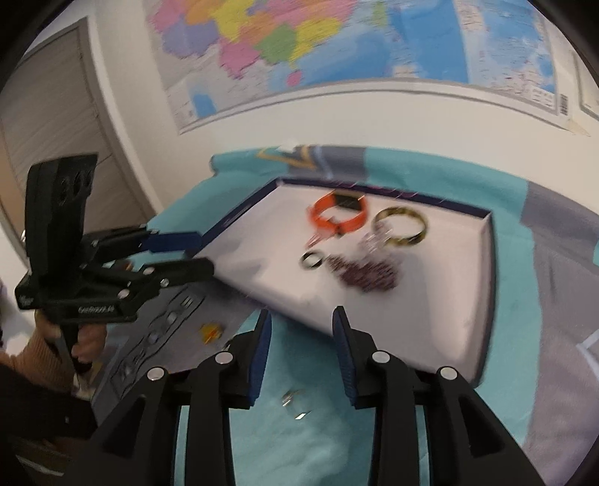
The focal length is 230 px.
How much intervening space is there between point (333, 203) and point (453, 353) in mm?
221

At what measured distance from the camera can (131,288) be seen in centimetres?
11.5

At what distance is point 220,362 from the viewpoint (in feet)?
0.234

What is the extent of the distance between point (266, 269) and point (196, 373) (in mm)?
176

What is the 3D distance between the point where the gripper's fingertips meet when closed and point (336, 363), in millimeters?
51

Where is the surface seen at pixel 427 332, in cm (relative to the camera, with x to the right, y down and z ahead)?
(9.5, 5.5, 14.8)

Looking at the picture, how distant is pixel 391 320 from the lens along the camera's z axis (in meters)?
0.164

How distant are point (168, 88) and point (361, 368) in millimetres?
827

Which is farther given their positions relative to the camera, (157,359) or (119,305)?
(157,359)

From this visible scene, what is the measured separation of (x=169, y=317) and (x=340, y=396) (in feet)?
0.645

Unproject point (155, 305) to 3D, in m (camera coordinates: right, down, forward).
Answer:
(-0.179, 0.058, 0.239)

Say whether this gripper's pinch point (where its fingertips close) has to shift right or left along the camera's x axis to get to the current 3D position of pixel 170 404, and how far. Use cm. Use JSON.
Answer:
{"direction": "left", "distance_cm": 4.4}

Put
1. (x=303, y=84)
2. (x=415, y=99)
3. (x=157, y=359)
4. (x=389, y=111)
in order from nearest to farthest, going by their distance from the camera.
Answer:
(x=157, y=359) < (x=415, y=99) < (x=389, y=111) < (x=303, y=84)

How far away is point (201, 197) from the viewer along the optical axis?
450 millimetres

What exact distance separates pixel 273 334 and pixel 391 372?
0.130m

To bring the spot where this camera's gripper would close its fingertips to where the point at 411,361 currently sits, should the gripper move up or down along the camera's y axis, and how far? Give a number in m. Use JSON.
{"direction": "down", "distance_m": 0.035}

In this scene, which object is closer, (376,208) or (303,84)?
(376,208)

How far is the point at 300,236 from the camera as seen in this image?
0.263m

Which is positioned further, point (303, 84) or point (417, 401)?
point (303, 84)

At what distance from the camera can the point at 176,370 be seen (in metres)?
0.170

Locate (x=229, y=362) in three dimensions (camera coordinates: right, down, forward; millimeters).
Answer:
(-25, 36, 72)

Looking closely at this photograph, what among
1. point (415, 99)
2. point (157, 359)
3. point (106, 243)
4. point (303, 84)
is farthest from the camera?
point (303, 84)

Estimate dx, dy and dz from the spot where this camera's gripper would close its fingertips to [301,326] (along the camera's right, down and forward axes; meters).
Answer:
(0.000, 0.018, 0.050)

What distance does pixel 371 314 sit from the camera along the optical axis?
172 millimetres

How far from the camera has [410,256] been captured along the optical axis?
8.01 inches

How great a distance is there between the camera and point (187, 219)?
38.8 centimetres

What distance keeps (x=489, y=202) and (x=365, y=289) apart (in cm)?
23.3
